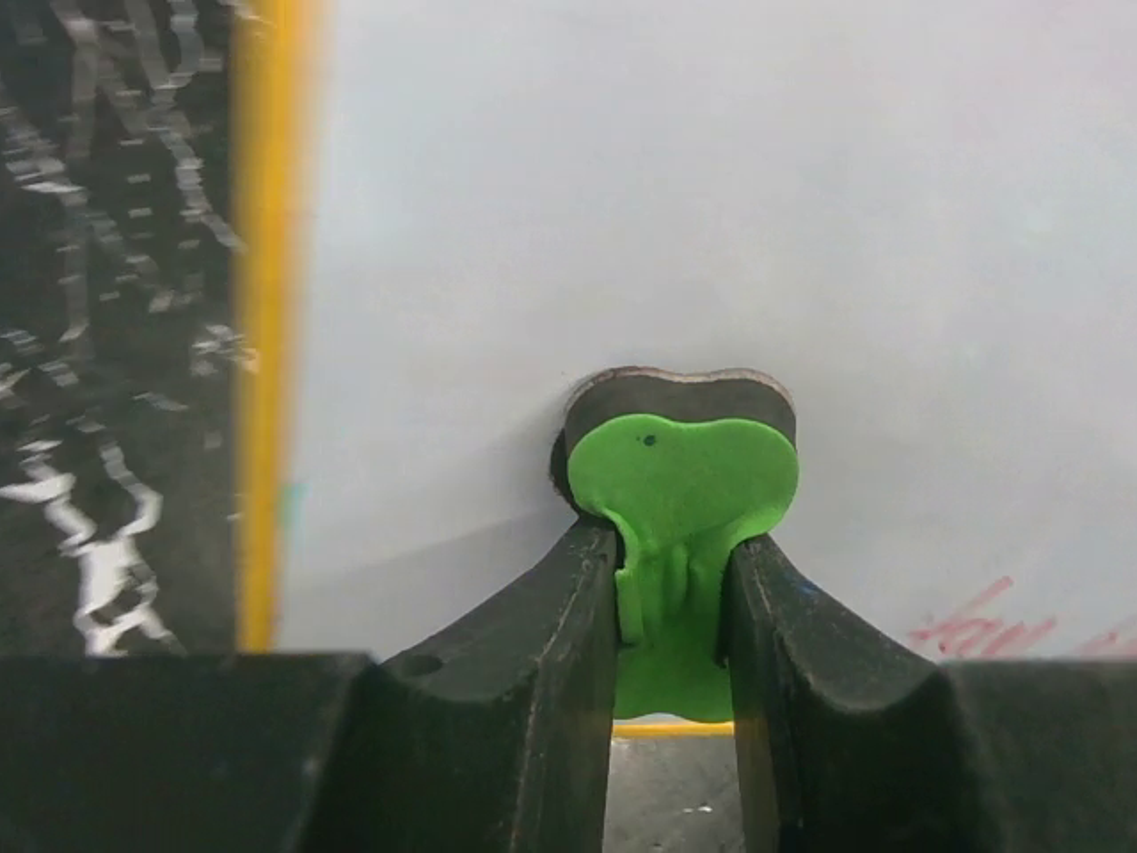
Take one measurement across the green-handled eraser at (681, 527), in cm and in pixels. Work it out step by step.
True span ≈ 6.0 cm
Edges: (681, 375), (681, 715)
Span in the image = 715 − 375 = 340 px
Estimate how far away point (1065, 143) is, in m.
0.117
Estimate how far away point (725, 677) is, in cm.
13.3
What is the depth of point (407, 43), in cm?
9.2
